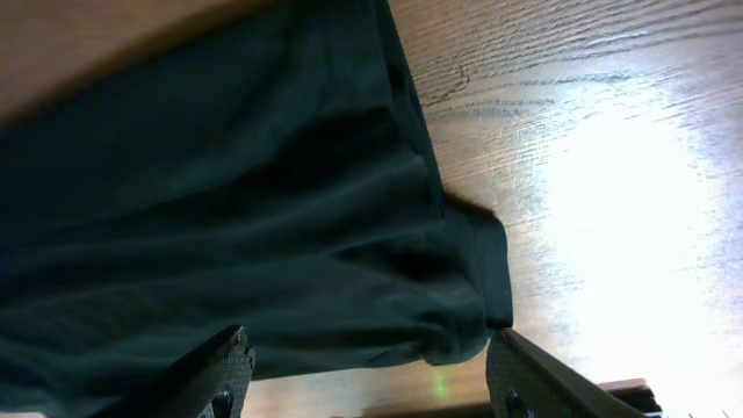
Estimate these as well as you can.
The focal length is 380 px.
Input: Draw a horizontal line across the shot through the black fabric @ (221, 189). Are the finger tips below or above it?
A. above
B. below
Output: B
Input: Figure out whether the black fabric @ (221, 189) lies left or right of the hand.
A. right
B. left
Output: B
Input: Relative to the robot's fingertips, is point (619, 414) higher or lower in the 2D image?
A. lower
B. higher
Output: A
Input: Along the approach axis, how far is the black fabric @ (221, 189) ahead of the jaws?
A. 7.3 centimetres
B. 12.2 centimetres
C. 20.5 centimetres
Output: B
